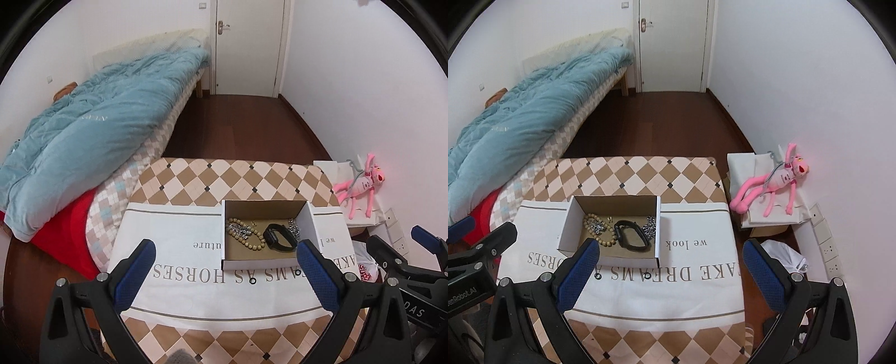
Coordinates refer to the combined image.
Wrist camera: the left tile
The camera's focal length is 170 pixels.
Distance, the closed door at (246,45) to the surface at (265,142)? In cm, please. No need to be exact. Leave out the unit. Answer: 135
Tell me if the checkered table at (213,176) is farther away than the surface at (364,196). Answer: No.
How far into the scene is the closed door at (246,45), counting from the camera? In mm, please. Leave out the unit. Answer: 1507
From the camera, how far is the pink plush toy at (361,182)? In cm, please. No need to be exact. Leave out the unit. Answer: 69
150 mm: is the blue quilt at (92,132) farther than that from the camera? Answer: Yes.
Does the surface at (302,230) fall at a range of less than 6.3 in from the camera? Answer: No.
